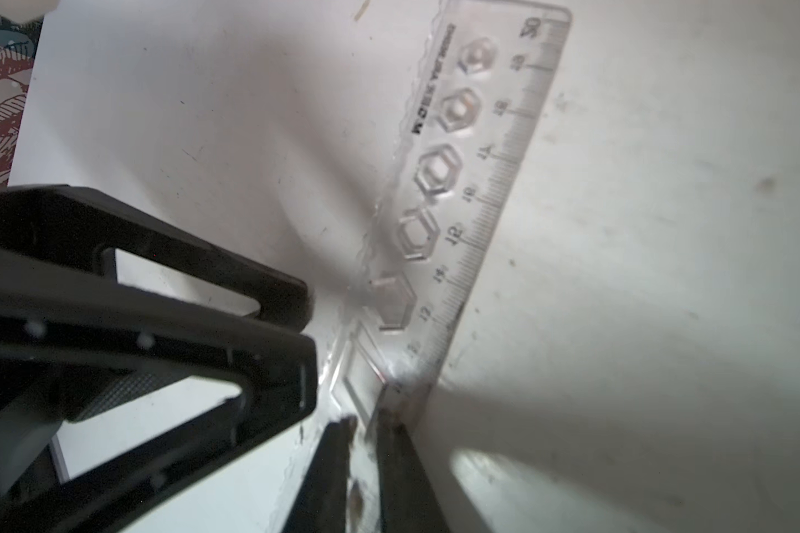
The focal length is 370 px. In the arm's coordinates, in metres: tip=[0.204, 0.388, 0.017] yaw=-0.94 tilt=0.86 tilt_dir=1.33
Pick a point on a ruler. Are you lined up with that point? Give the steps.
Ruler: at (465, 174)
Spot straight below the gripper: (375, 432)
Offset right in the image ≈ 0.029 m
Offset up in the image ≈ 0.062 m
Image right, in the arm's axes = (cos(yaw), sin(yaw)) = (cos(-0.94), sin(-0.94)) = (0.590, -0.808)
Image up, in the arm's axes = (-sin(yaw), cos(yaw)) = (0.808, 0.590)
Move = offset right * image right + offset up * image up = 0.029 * (0.590, -0.808) + 0.062 * (0.808, 0.590) = (0.067, 0.013) m
Goal = tip + move = (0.204, 0.388) + (0.067, 0.013) = (0.271, 0.401) m
Length of the move = sqrt(0.067^2 + 0.013^2) = 0.068 m
Lined up (within 0.02 m)? 0.068 >= 0.02, so no
